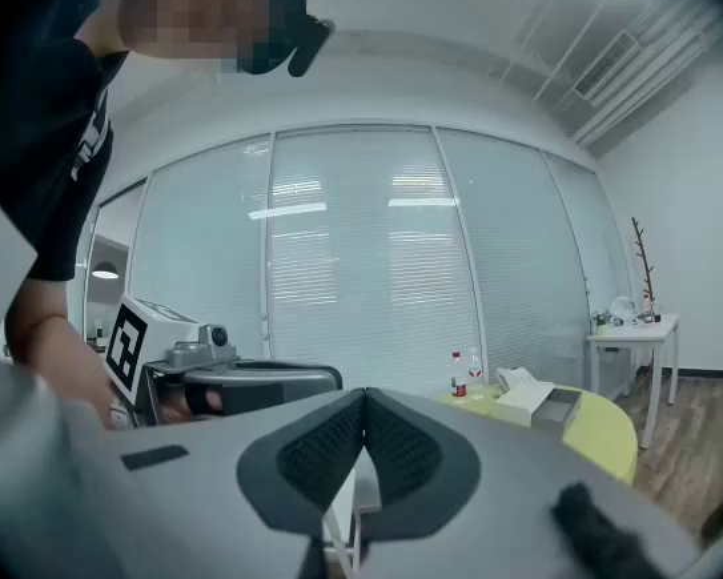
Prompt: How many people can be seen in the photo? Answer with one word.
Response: One

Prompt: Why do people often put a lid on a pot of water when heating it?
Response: To make it boil faster

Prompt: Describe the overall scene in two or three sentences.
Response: This is an indoor room with frosted or blind-covered glass panels along the back and white walls. A person in dark clothing leans in on the left, holding a device with a black-and-white marker on it, while dark gripper fingers fill the foreground. On the right are a yellow table with a bottle and a box on it, and a white table standing on a wood-look floor.

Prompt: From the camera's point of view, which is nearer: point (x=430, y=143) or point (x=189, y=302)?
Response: point (x=189, y=302)

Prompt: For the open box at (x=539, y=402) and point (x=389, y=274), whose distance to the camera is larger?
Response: point (x=389, y=274)

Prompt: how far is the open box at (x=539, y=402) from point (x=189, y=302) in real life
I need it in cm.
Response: 161.1

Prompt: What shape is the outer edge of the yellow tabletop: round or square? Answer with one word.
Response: Round

